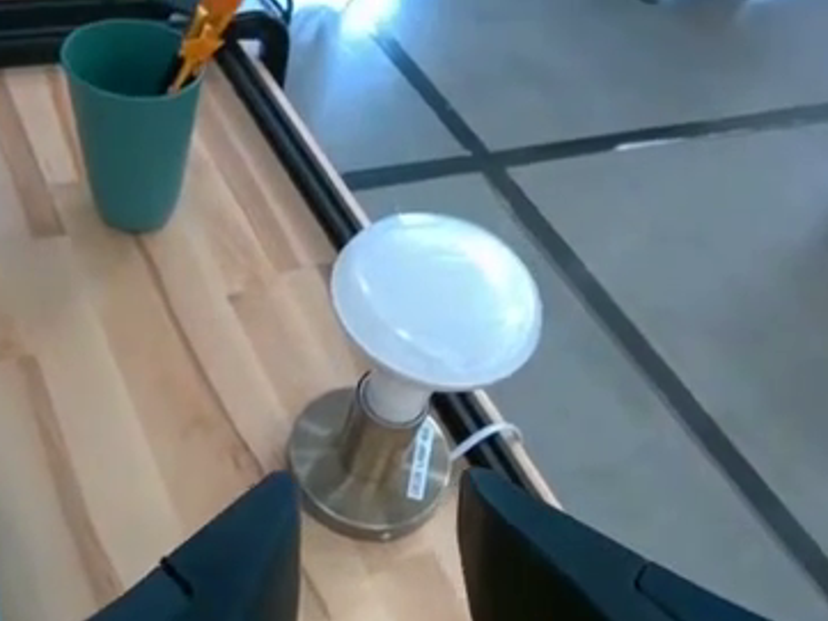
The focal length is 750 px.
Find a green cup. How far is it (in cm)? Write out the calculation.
Pixel: (136, 122)
Edge pixels: (78, 137), (194, 110)
Apparent size = √((194 - 78)² + (137 - 110)²) = 119 px
Actual size ≈ 7.7 cm
Distance from the camera = focal length × actual size / apparent size = 750 × 7.7 / 119 = 48.5 cm
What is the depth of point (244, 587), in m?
0.070
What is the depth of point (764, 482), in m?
1.628
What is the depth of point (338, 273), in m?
0.327
